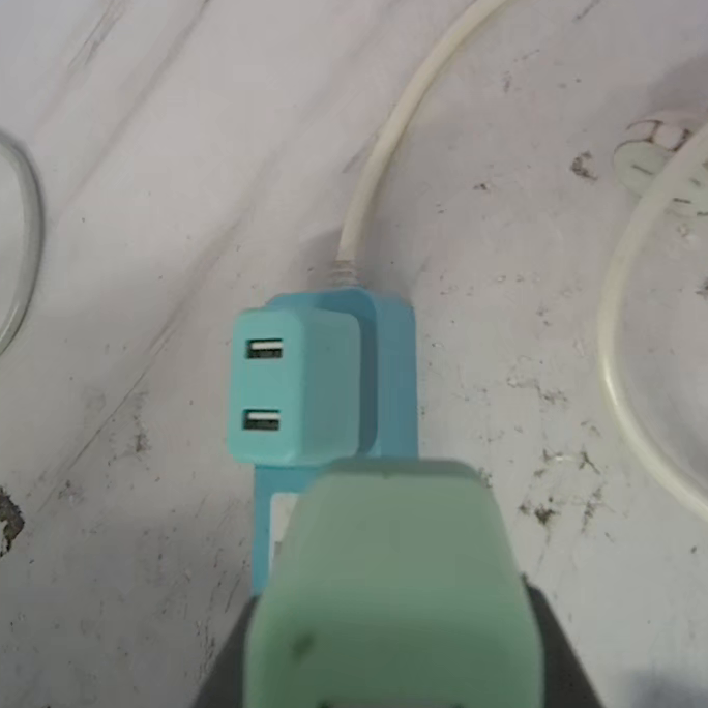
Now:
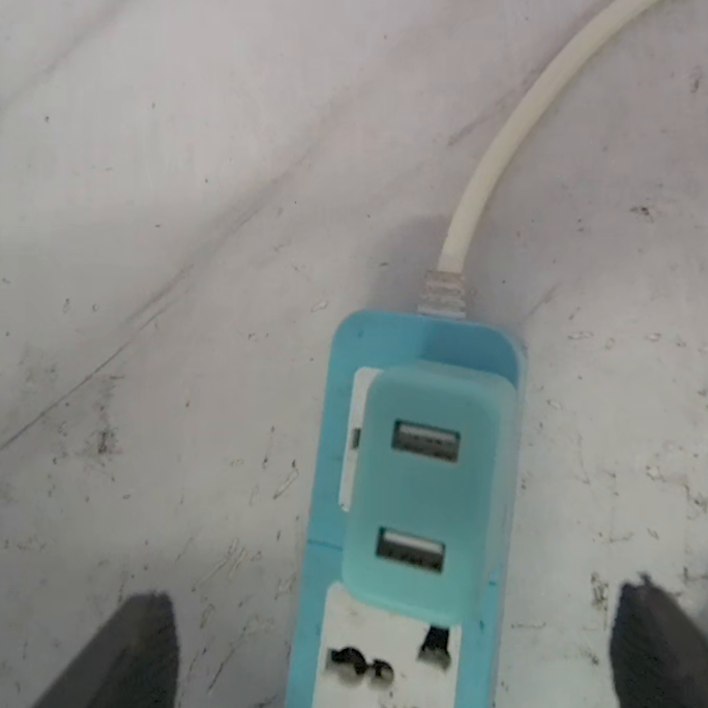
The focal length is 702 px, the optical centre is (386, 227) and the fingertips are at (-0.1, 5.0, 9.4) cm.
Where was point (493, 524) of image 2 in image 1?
[341, 411]
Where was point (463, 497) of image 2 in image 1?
[288, 379]
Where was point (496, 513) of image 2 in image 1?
[344, 405]
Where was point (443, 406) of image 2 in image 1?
[276, 324]
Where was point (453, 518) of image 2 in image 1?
[283, 393]
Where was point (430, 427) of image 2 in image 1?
[266, 340]
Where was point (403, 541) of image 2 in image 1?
[257, 417]
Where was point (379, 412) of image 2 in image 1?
[240, 339]
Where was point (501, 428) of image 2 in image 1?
[338, 342]
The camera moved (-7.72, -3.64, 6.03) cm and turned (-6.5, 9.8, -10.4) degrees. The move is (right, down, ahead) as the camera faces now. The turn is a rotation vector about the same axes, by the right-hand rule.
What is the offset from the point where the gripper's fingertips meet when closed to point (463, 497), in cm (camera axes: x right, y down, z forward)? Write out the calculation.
In image 1: (288, 379)
Lens distortion: small
Corrected for the turn = (288, 379) rotated by (6.5, -9.8, 10.4) degrees = (145, 271)
Disparity in x = 145 − 463 = -318 px
Pixels from centre = 145 − 386 = -241 px
Depth = (focal length × move right − pixels from centre × move ahead) ÷ disparity = (702 × (-7.72) − (-241) × 6.03) ÷ (-318) = (-5419.44 − (-1453.23)) ÷ (-318) = -3966.21 ÷ (-318) = 12.5 cm
Right of the camera ≈ 1.4 cm
Down from the camera ≈ 4.5 cm
Offset = (right, down, depth) − fingertips = (1.4, 4.5, 12.5) − (-0.1, 5.0, 9.4) = (1.5, -0.5, 3.1) cm
Between the fingers? no
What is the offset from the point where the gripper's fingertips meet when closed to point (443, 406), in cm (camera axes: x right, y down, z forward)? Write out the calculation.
In image 1: (276, 324)
Lens distortion: small
Corrected for the turn = (276, 324) rotated by (6.5, -9.8, 10.4) degrees = (141, 213)
Disparity in x = 141 − 443 = -302 px
Pixels from centre = 141 − 386 = -245 px
Depth = (focal length × move right − pixels from centre × move ahead) ÷ disparity = (702 × (-7.72) − (-245) × 6.03) ÷ (-302) = (-5419.44 − (-1477.35)) ÷ (-302) = -3942.09 ÷ (-302) = 13.1 cm
Right of the camera ≈ 1.1 cm
Down from the camera ≈ 3.1 cm
Offset = (right, down, depth) − fingertips = (1.1, 3.1, 13.1) − (-0.1, 5.0, 9.4) = (1.2, -1.9, 3.7) cm
Between the fingers? no
